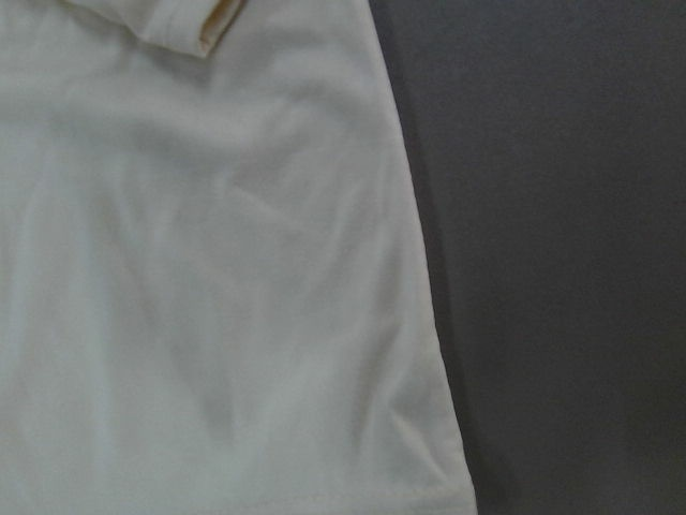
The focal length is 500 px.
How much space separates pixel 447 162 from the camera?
0.534 ft

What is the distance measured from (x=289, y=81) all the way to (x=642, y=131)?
0.114 metres

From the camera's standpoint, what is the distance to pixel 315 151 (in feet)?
0.546

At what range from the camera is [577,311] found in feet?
0.522

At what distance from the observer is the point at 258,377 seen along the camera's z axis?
0.172m

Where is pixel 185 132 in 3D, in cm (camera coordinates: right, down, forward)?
(-5.5, -4.3, 17.2)

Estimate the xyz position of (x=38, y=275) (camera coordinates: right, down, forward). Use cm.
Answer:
(-11.4, 0.7, 18.3)

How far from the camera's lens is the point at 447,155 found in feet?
0.534

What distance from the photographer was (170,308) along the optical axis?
0.580ft

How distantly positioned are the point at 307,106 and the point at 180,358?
9.9 centimetres

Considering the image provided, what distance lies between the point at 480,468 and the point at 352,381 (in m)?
0.052

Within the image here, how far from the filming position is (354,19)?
16.1 cm

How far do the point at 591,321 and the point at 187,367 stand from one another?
0.138 m

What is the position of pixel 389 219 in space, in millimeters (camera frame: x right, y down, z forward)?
(15, -12, 163)

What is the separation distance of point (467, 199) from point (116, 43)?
135 millimetres

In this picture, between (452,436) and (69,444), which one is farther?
(69,444)

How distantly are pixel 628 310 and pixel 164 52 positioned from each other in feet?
0.582

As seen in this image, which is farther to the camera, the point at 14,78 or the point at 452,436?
the point at 14,78

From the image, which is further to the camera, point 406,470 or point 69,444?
point 69,444

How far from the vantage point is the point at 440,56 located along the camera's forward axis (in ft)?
0.530

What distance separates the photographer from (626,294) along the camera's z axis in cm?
15.7
